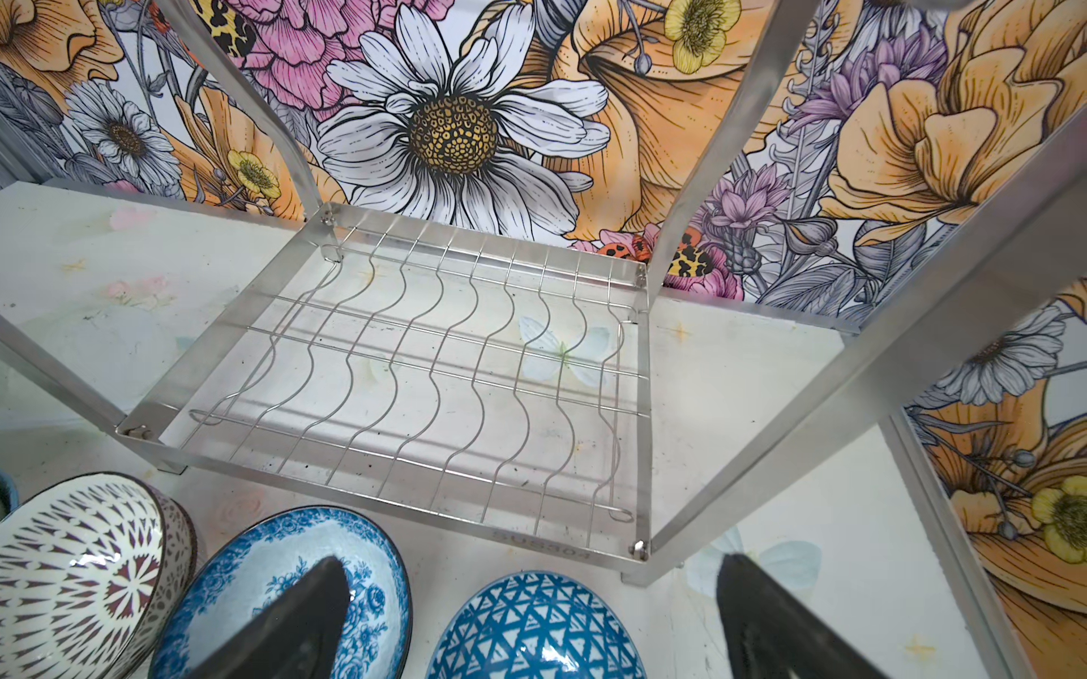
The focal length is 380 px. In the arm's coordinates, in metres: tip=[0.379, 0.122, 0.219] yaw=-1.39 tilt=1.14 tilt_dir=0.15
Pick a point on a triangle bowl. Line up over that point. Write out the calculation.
Triangle bowl: at (529, 635)
Spot straight below the gripper: (510, 635)
Error right in the picture ≈ 0.010 m
Error up in the picture ≈ -0.001 m
Picture right, in the arm's axes = (cos(yaw), sin(yaw)) = (cos(-1.39), sin(-1.39)) = (0.180, -0.984)
Picture up, in the arm's axes = (-sin(yaw), cos(yaw)) = (0.984, 0.180)
Move = error right × picture right + error up × picture up = 0.010 × (0.180, -0.984) + (-0.001) × (0.984, 0.180) = (0.001, -0.010) m
Goal = tip + move = (0.379, 0.122) + (0.001, -0.010) = (0.380, 0.112) m
Length of the move = √(0.001² + (-0.010)²) = 0.010 m
Lined up before moving (within 0.02 m)? 0.010 < 0.02, so yes
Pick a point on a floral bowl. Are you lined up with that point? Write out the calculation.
Floral bowl: at (265, 564)
Spot straight below the gripper: (510, 635)
Error right in the picture ≈ -0.146 m
Error up in the picture ≈ 0.034 m
Picture right, in the arm's axes = (cos(yaw), sin(yaw)) = (cos(-1.39), sin(-1.39)) = (0.180, -0.984)
Picture up, in the arm's axes = (-sin(yaw), cos(yaw)) = (0.984, 0.180)
Move = error right × picture right + error up × picture up = -0.146 × (0.180, -0.984) + 0.034 × (0.984, 0.180) = (0.007, 0.150) m
Goal = tip + move = (0.379, 0.122) + (0.007, 0.150) = (0.386, 0.272) m
Length of the move = √(0.007² + 0.150²) = 0.150 m
Lined up (within 0.02 m)? 0.150 ≥ 0.02, so no
